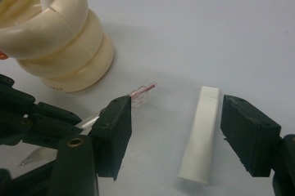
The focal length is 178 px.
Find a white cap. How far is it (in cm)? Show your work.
Location: (200, 136)
Edge pixels: (192, 180), (214, 87)
Apparent size = sqrt((214 - 192)^2 + (180 - 87)^2) = 96 px
Real size: about 8.6 cm
Depth = focal length * real size / apparent size = 178 * 8.6 / 96 = 15.9 cm
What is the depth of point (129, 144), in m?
0.183
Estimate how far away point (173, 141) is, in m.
0.175
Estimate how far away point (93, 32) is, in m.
0.193
